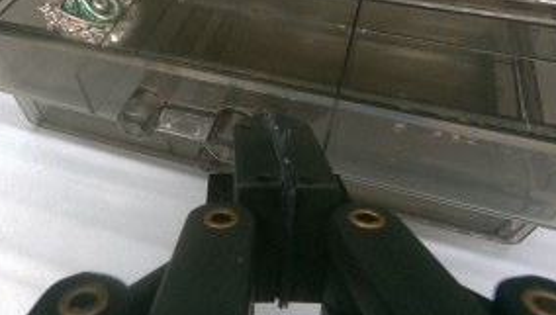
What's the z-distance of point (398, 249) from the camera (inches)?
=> 2.7
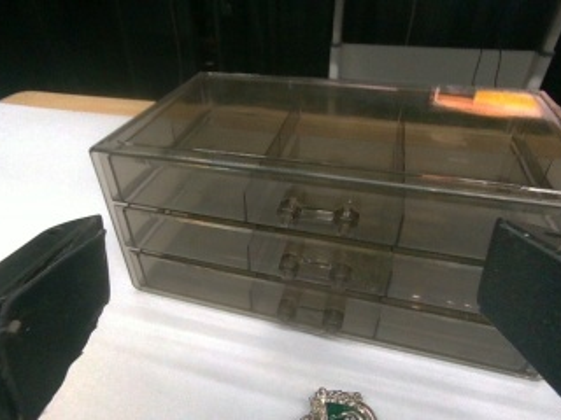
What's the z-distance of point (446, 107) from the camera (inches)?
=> 10.3
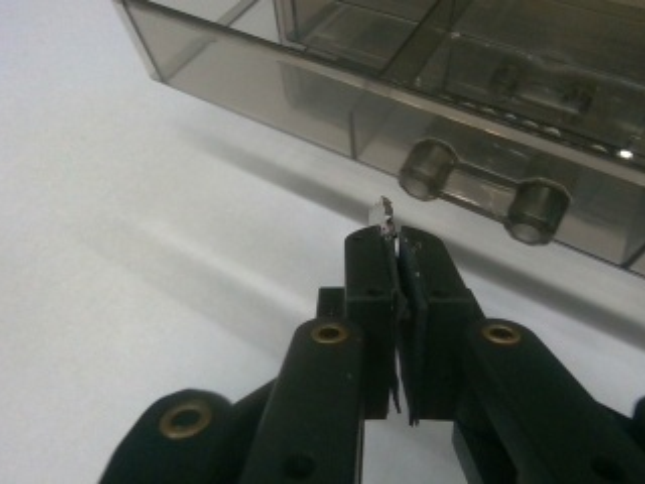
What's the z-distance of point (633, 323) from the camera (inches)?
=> 6.2
